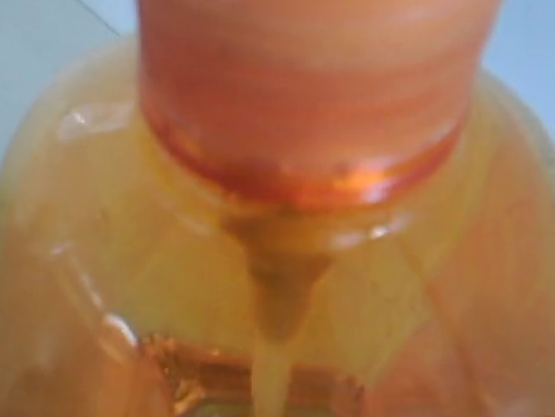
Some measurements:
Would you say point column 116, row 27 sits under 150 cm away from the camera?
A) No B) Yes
B
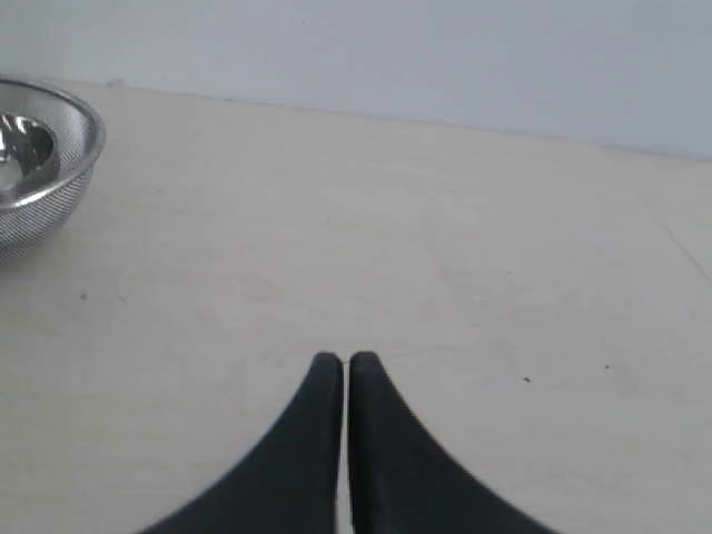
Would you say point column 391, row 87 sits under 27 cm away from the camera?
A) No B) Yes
A
